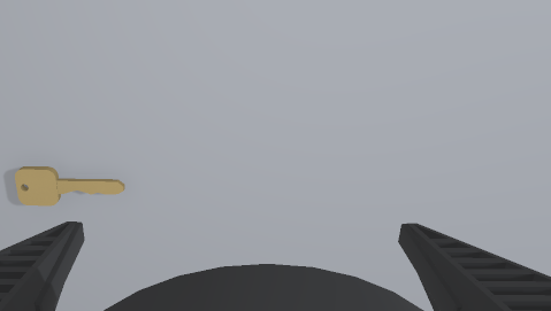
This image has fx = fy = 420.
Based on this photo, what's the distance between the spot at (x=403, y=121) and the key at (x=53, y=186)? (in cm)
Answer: ~17.6 cm
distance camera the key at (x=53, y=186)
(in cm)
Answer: ~20.4 cm
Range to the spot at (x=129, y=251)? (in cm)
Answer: ~22.9 cm
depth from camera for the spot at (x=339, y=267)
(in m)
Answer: ~0.246 m
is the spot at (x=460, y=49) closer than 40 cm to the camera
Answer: yes
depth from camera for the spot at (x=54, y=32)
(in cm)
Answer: ~17.7 cm
